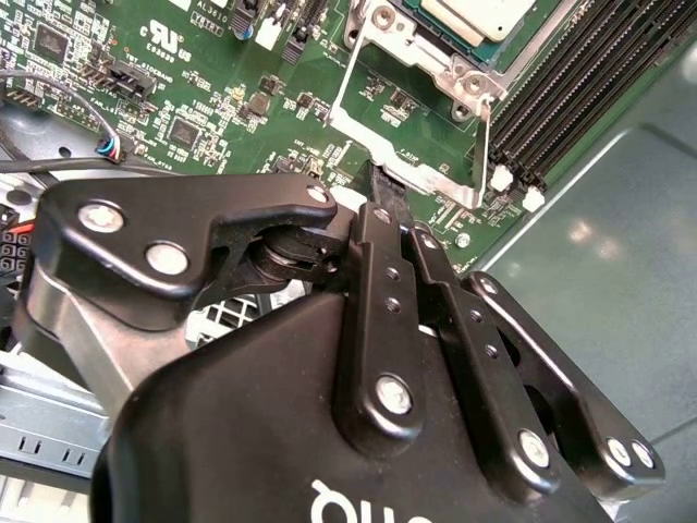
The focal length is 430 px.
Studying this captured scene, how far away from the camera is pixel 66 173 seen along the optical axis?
20.7 cm

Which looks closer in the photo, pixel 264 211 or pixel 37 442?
pixel 264 211

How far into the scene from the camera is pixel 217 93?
187 mm

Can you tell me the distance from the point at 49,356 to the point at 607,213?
7.90 inches

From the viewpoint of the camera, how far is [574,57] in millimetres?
179

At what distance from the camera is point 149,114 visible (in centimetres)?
19.2

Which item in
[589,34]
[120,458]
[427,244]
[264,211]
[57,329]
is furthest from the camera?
[589,34]

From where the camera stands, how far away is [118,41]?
174 mm

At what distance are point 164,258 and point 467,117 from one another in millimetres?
161

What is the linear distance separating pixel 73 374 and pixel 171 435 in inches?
1.64

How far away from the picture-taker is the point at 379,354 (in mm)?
74

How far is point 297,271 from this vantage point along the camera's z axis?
0.387 ft

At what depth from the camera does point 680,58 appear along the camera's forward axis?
182 millimetres

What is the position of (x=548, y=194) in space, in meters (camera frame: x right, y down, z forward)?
(0.102, -0.033, 0.216)

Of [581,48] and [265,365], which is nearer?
[265,365]

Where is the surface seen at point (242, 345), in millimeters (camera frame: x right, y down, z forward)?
(-17, 14, 71)

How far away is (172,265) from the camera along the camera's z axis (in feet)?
0.237

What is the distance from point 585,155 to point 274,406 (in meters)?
0.202

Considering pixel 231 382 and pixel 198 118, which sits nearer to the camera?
pixel 231 382

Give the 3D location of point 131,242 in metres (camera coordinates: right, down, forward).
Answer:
(-0.036, -0.003, 0.071)

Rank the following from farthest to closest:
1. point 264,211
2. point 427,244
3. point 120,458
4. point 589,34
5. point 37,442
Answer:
point 37,442 → point 589,34 → point 427,244 → point 264,211 → point 120,458

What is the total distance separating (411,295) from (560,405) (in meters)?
0.046

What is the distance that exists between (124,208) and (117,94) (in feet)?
0.460
